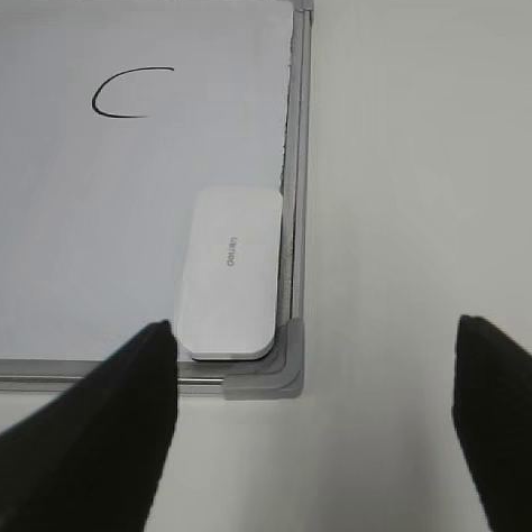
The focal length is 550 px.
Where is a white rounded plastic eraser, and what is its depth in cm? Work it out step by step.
Position in the image: (226, 306)
Opposite edges: (183, 271), (277, 276)
Size in the image = √((277 − 183)² + (276 − 271)²) = 94 px
Real size ≈ 6.4 cm
Depth = focal length × real size ÷ size in the image = 550 × 6.4 ÷ 94 = 37.4 cm
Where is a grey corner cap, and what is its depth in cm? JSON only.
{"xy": [278, 381], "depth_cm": 32.5}
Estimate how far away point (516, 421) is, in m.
0.09
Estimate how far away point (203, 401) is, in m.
0.33
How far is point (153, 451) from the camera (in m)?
0.10
